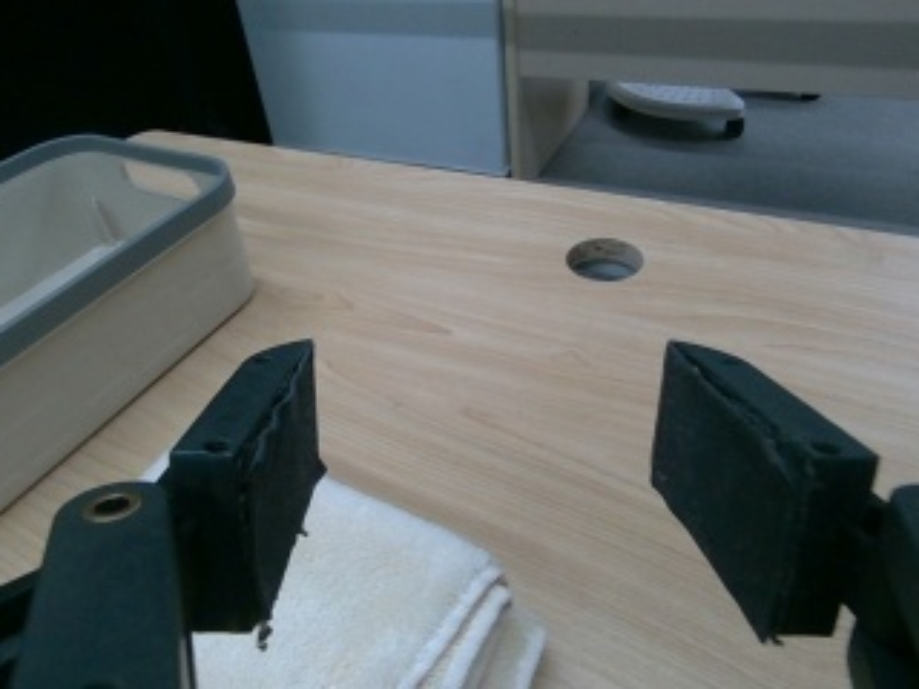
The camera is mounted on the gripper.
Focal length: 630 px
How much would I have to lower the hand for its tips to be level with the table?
6.4 inches.
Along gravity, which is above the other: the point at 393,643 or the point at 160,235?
The point at 160,235.
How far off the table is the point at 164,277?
2.3 inches.
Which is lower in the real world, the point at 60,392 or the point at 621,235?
The point at 621,235.
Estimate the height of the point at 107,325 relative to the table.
2.2 inches.
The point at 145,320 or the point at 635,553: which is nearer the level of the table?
The point at 635,553.
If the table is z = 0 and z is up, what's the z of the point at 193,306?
1.2 inches.
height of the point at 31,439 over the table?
1.1 inches.
